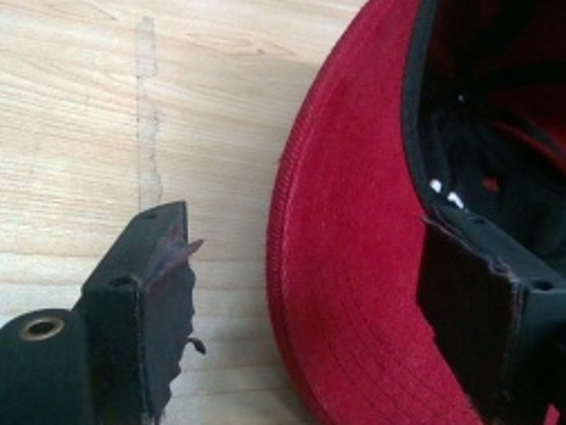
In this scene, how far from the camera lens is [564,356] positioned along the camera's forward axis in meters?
0.072

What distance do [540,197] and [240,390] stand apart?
18.1 cm

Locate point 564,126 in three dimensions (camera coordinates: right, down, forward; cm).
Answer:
(14.5, -4.4, 25.7)

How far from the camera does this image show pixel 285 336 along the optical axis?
0.408ft

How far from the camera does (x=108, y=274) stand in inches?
2.87

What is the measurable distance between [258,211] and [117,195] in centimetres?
5.3

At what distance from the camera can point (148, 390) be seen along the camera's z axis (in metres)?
0.072

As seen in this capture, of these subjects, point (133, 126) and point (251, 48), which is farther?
point (251, 48)

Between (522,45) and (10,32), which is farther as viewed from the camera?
(522,45)

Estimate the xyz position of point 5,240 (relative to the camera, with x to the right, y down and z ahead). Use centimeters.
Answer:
(-8.6, 0.9, 14.7)

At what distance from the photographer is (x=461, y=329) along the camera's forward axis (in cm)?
8.8

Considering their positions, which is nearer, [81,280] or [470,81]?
[81,280]

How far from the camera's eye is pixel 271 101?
0.796 feet

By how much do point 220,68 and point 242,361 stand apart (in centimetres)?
15.8

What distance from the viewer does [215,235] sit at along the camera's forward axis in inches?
6.88

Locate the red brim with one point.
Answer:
(345, 294)

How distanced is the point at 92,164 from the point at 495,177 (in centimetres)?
19.3

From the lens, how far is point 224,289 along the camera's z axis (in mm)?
161
